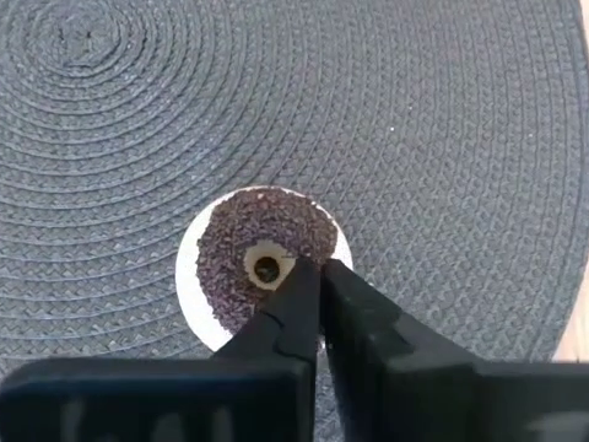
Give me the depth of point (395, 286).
12.4 centimetres
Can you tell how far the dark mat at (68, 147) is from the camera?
12.5 centimetres
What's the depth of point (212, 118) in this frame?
13.2 centimetres
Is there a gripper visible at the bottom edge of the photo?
Yes, a dark gripper is visible at the bottom edge.
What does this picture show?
A dark gripper reaches over a round object with a dark, crumbly-looking top and a hole in the middle, resting on a white disc on a grey woven mat.
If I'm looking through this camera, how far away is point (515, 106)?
14.6 centimetres
